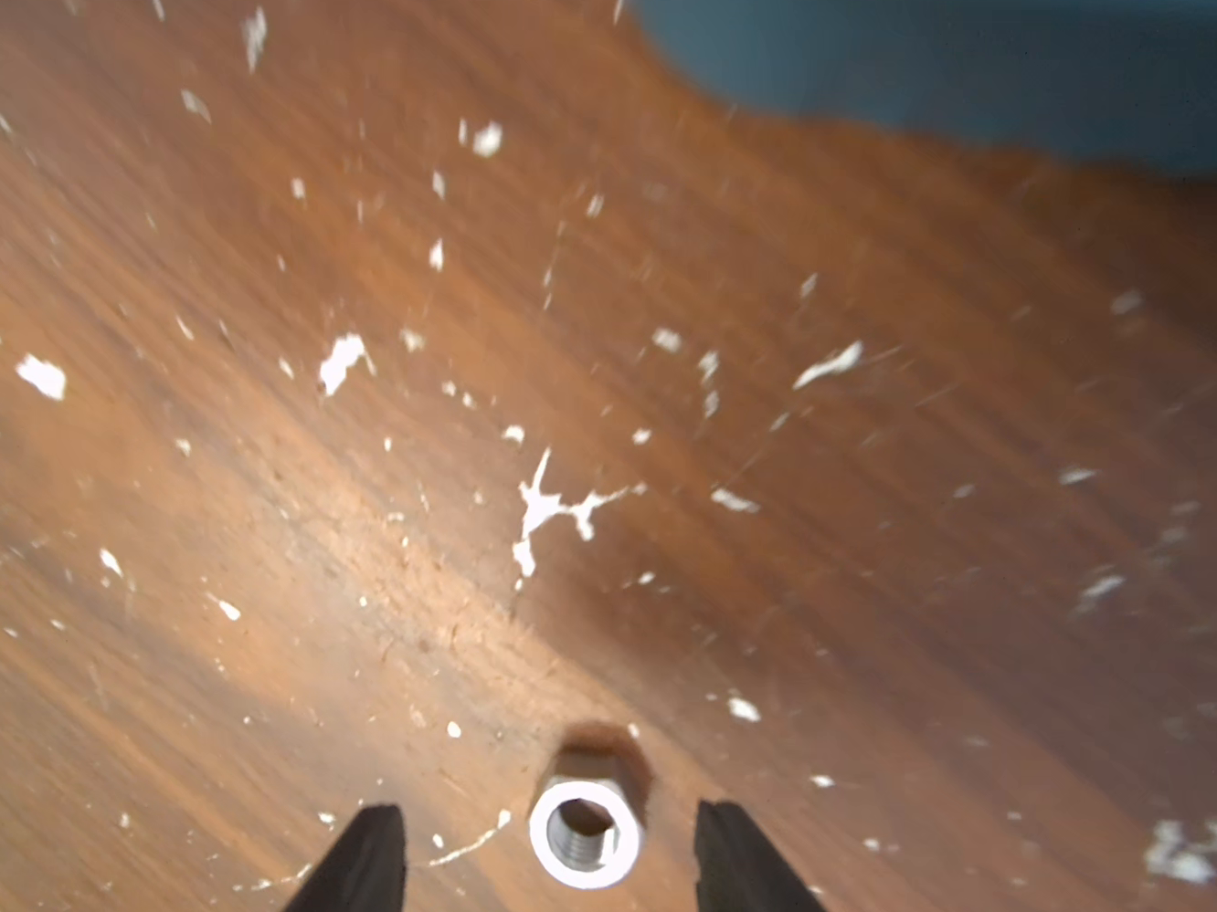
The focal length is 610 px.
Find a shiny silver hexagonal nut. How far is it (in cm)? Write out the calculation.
Pixel: (583, 822)
Edge pixels: (529, 818), (642, 818)
Apparent span = 642 - 529 = 113 px
Actual span ~ 2.4 cm
Depth = focal length * actual span / apparent span = 610 * 2.4 / 113 = 13.0 cm
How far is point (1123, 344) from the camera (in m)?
0.115
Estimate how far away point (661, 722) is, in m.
0.139
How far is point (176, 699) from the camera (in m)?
0.164
